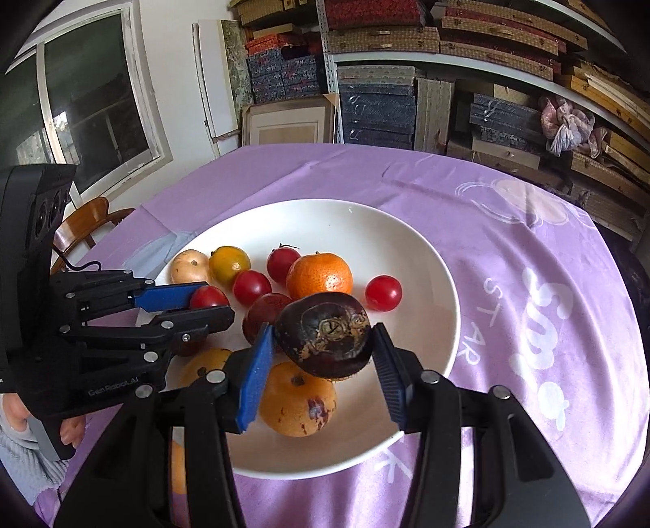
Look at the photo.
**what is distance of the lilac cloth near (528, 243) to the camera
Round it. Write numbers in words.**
Twenty-three centimetres

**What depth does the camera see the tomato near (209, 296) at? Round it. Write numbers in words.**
Sixteen centimetres

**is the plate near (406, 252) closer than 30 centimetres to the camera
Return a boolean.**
True

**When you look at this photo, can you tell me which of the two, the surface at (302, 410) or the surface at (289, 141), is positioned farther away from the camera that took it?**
The surface at (289, 141)

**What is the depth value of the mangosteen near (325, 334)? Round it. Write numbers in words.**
Eleven centimetres

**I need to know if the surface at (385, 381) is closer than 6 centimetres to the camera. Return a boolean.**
False

